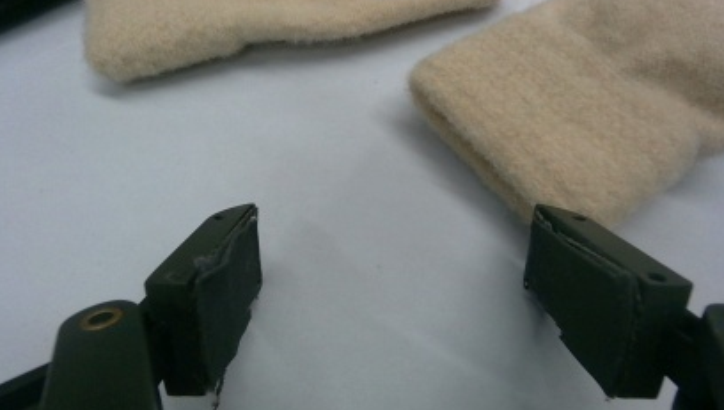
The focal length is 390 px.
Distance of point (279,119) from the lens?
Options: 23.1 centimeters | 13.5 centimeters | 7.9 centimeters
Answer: 13.5 centimeters
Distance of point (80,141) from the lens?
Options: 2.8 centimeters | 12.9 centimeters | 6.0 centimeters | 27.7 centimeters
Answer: 12.9 centimeters
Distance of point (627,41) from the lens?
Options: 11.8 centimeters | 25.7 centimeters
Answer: 11.8 centimeters
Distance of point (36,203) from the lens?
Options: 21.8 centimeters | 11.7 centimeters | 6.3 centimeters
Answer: 11.7 centimeters
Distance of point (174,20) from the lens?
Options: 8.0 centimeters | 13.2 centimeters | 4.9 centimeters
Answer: 13.2 centimeters
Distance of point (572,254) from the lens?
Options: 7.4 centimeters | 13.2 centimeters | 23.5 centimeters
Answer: 7.4 centimeters
